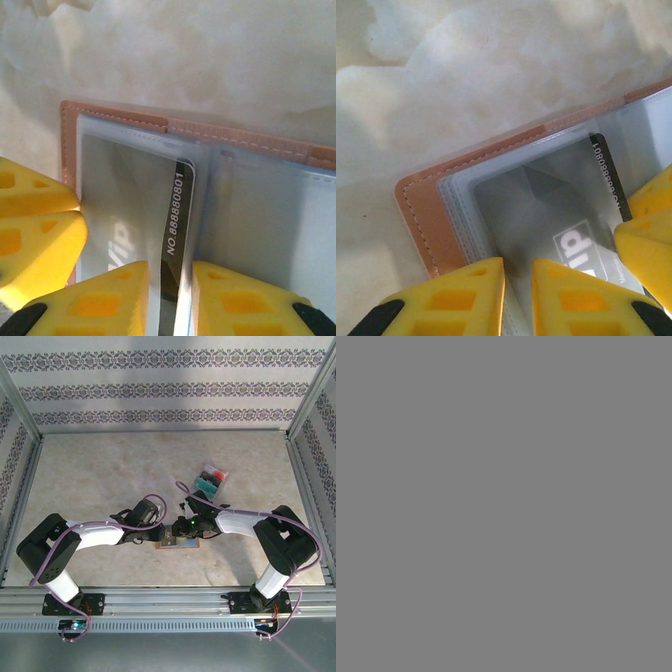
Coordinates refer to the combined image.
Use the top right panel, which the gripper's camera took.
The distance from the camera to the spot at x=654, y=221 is 8.9 centimeters.
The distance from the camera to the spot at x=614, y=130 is 11.8 centimeters.
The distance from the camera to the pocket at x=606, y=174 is 10.8 centimeters.
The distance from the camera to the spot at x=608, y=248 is 11.0 centimeters.
